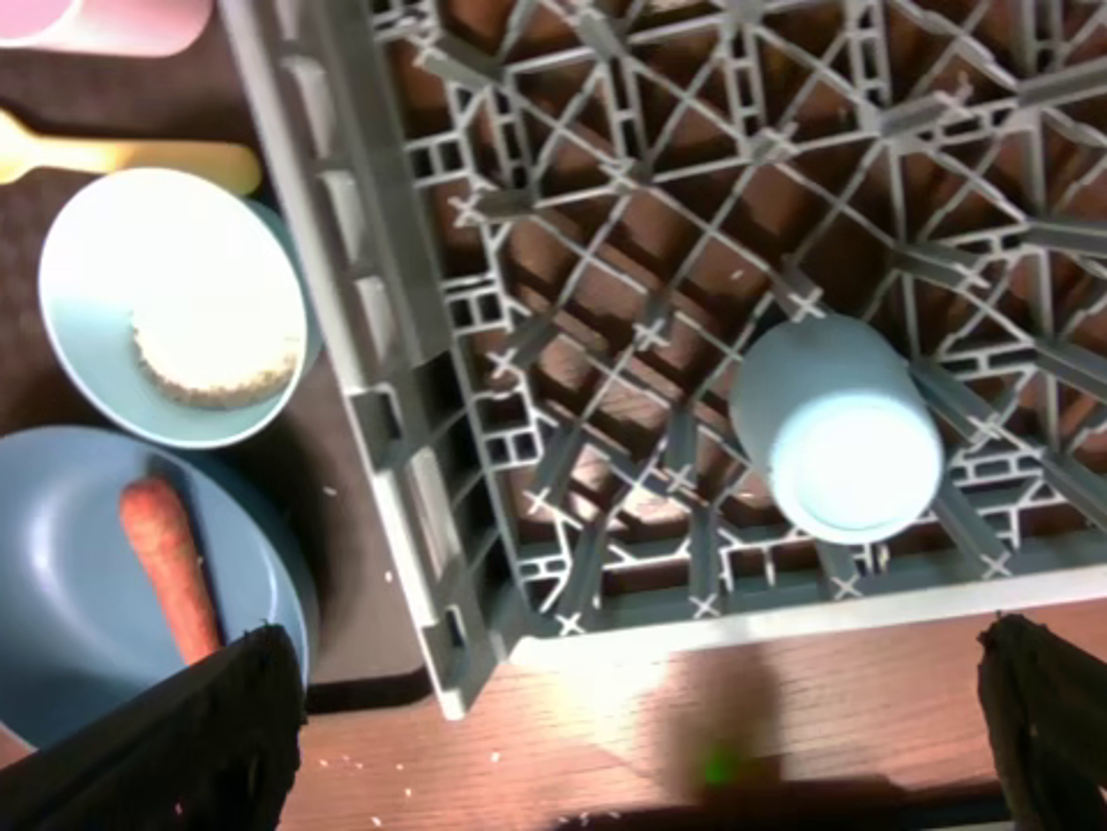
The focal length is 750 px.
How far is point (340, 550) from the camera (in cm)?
39.8
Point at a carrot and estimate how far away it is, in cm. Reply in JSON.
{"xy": [153, 511], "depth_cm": 37.2}
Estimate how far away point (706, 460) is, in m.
0.357
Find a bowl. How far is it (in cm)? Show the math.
Pixel: (157, 234)
Edges: (132, 172), (218, 445)
Size in pixels = √((218 − 132)² + (445 − 172)²) = 286 px
Physical size ≈ 12.0 cm
Depth = focal length × physical size ÷ size in pixels = 750 × 12.0 ÷ 286 = 31.5 cm
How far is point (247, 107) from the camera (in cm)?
33.6
